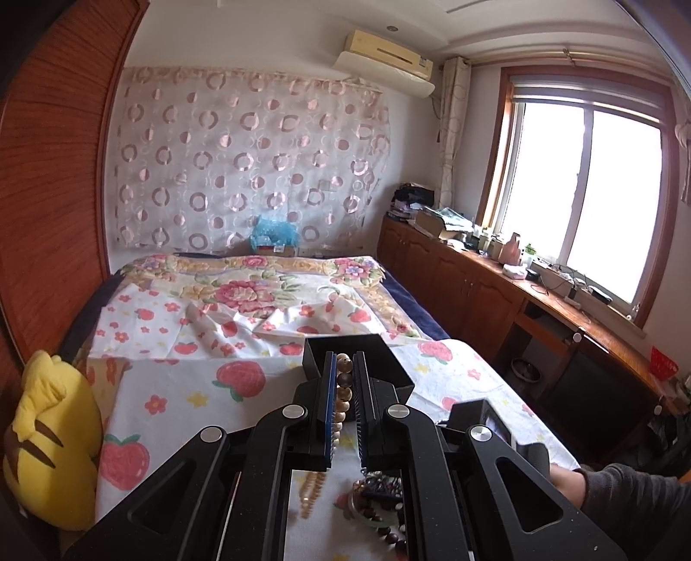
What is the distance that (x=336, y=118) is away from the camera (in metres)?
1.783

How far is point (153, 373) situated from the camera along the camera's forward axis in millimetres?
318

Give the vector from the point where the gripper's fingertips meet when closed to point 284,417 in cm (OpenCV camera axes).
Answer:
(-1.9, 0.4, -5.5)

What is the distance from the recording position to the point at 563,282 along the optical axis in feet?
3.993

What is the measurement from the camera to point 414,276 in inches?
80.20

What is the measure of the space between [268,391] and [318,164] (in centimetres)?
196.8

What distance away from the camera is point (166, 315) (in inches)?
32.27

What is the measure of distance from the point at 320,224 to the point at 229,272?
1103 millimetres

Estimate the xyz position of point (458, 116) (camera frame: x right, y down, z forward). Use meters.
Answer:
(0.976, -1.521, 1.749)

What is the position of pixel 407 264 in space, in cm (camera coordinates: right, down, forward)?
(50.7, -23.6, 210.8)

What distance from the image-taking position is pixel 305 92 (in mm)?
1594

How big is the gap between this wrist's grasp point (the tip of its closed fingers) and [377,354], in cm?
31.6

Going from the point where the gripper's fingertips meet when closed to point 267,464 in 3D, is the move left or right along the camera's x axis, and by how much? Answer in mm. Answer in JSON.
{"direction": "left", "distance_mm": 19}

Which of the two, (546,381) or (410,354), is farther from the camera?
(546,381)

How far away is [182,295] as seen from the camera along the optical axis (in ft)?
3.239

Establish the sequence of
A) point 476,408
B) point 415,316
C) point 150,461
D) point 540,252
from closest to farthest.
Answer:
point 476,408, point 150,461, point 415,316, point 540,252

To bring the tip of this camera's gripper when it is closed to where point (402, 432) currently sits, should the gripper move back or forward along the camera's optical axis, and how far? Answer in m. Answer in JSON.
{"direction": "back", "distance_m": 0.060}

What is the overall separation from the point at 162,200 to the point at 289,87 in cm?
128.6

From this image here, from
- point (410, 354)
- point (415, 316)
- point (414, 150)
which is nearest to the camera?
point (410, 354)

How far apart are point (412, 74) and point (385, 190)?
113.5cm

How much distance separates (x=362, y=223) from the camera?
231.9 cm

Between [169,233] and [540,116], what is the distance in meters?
3.056

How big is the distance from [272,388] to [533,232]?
2.000 m

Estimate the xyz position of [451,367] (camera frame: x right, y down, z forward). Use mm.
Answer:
(211, 145, 483)

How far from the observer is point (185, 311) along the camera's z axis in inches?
35.20

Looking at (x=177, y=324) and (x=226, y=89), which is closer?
(x=177, y=324)

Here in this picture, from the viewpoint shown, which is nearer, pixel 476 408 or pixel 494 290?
pixel 476 408
